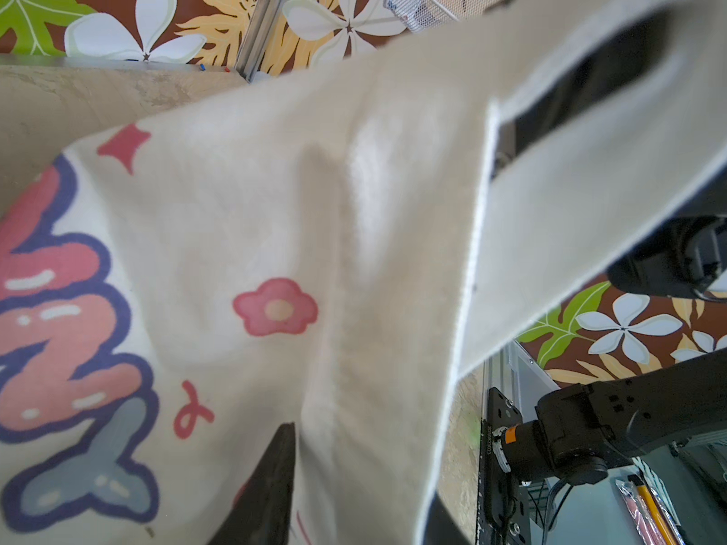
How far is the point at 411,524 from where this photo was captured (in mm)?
63

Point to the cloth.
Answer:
(191, 236)

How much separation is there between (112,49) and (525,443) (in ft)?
2.545

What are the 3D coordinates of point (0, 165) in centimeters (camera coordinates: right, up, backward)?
(-31.7, 8.8, -24.1)

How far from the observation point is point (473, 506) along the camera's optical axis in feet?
1.255

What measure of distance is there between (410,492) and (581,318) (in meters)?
0.710

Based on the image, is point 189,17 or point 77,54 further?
point 189,17

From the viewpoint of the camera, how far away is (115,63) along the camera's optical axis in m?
0.410

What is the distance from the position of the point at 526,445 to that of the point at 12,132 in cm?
66.3

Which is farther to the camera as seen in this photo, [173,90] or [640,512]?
[640,512]

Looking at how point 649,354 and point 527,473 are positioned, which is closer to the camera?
point 527,473

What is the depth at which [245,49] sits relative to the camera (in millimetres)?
615

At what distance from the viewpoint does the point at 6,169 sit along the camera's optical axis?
0.797ft

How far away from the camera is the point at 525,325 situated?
7.4 cm

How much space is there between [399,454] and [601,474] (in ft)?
1.387

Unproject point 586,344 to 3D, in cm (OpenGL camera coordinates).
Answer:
(45.1, -13.8, -66.1)

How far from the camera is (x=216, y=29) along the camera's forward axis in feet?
1.751

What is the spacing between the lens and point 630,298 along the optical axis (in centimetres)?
59.1
